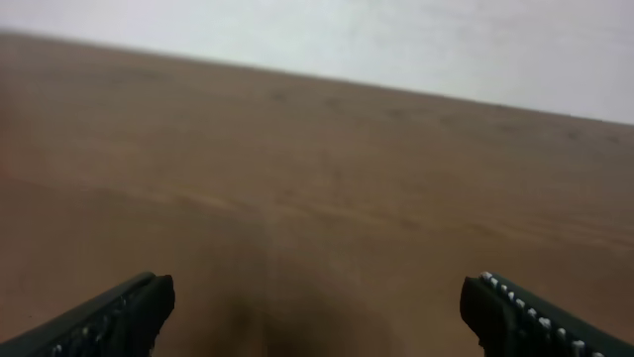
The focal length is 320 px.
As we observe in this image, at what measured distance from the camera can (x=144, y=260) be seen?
0.26 m

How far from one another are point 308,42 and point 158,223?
0.40 m

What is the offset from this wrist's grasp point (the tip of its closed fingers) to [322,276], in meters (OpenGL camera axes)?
(0.004, -0.049, -0.180)

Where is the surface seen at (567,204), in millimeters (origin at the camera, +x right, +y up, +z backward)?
(322, -34, -414)

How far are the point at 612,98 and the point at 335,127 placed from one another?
0.59m

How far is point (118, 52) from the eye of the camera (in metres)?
0.55

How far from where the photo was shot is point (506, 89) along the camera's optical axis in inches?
24.25

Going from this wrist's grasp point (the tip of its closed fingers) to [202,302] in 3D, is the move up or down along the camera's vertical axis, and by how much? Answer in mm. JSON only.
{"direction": "down", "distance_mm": 59}

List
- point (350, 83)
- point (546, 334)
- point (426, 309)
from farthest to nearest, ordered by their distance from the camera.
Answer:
point (350, 83), point (426, 309), point (546, 334)

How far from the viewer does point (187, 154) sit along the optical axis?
371mm

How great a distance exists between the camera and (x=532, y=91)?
0.62 m

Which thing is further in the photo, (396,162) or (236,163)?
(396,162)

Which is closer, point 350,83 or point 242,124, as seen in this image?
point 242,124

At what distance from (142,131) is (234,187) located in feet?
0.49

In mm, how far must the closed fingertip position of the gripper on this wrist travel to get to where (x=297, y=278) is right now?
182

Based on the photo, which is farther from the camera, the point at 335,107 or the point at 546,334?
the point at 335,107

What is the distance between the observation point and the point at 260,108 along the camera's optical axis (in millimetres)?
478

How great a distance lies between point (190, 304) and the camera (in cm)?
23.8

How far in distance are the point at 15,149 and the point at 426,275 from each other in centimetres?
43.4

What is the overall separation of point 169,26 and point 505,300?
0.61 m

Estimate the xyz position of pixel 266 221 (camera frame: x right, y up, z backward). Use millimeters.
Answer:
(-50, -41, -311)

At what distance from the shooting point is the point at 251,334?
228 millimetres

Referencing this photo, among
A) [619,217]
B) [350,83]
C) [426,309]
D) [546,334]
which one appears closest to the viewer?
[546,334]

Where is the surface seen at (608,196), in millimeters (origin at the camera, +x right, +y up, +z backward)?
(404, -25, -444)

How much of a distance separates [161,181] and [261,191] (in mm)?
102

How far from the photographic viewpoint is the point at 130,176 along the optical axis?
329 millimetres

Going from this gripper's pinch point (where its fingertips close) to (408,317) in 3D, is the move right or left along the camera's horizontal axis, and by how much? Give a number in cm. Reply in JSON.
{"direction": "right", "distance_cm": 7.3}
